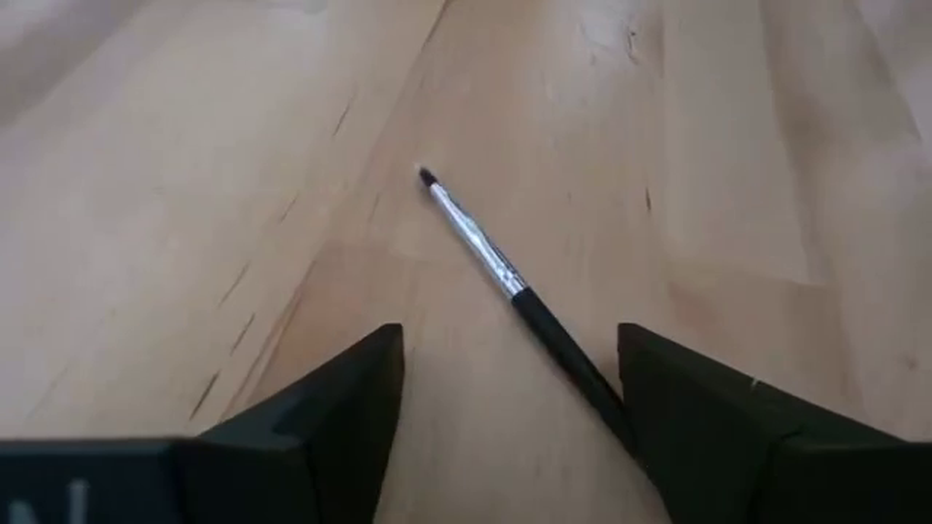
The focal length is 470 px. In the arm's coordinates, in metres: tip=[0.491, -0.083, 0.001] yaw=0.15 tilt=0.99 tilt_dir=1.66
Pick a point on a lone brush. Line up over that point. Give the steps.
Lone brush: at (513, 286)
Where the gripper would land: (512, 352)
Error right in the image ≈ 0.002 m
Error up in the image ≈ 0.017 m
Image right, in the arm's axes = (cos(yaw), sin(yaw)) = (cos(0.15), sin(0.15)) = (0.989, 0.149)
Image up, in the arm's axes = (-sin(yaw), cos(yaw)) = (-0.149, 0.989)
Move = error right * image right + error up * image up = 0.002 * (0.989, 0.149) + 0.017 * (-0.149, 0.989) = (-0.001, 0.017) m
Goal = tip + move = (0.491, -0.083) + (-0.001, 0.017) = (0.490, -0.066) m
Distance to move = sqrt((-0.001)^2 + 0.017^2) = 0.017 m
Already lined up (within 0.02 m)? 0.017 < 0.02, so yes
